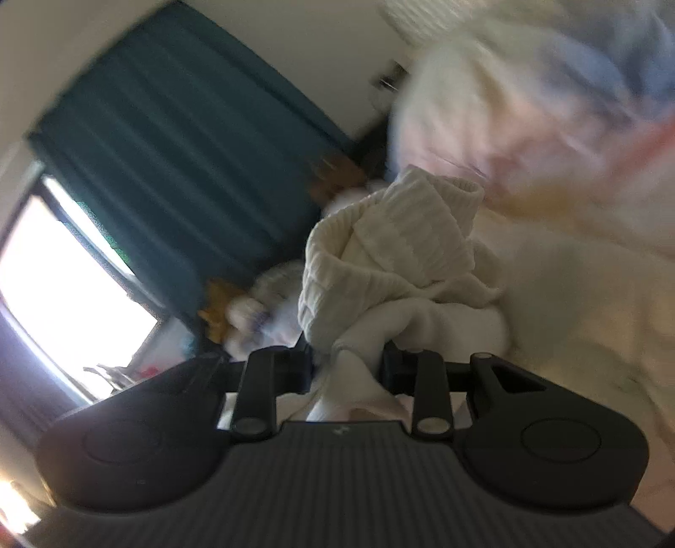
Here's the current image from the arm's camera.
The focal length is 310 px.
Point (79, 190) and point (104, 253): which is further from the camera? point (104, 253)
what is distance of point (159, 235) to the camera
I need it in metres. about 1.41 m
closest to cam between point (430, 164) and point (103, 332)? point (430, 164)
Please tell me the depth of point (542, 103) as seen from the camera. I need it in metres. about 0.30 m
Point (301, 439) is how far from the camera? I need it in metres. about 0.05 m
